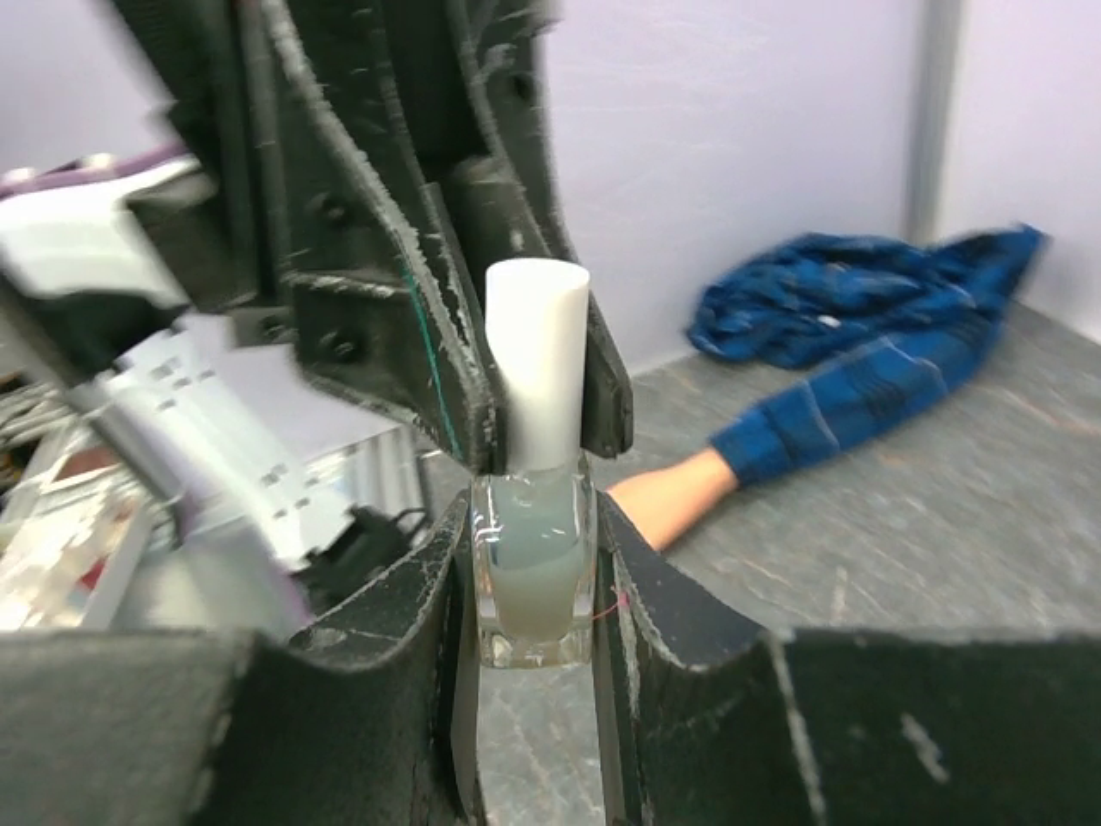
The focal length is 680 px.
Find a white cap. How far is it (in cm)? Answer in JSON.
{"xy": [537, 296], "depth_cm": 9.5}
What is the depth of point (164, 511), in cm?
80.6
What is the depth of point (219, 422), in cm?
48.1
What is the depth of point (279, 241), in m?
0.140
